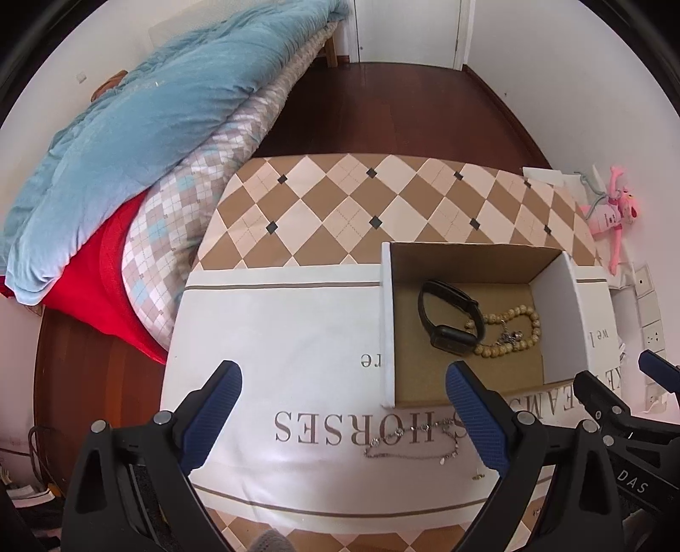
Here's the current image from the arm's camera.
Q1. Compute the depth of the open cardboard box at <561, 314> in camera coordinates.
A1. 0.180 m.

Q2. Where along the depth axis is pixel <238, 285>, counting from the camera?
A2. 0.269 m.

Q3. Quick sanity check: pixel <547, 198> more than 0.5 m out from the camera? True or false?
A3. False.

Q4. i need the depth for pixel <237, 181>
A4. 0.339 m.

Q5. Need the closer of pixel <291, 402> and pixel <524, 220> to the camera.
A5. Pixel <291, 402>.

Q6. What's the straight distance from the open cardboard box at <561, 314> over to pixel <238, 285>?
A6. 0.332 m.

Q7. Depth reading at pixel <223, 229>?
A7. 0.302 m.

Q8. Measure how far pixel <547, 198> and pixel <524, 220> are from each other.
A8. 0.087 m.

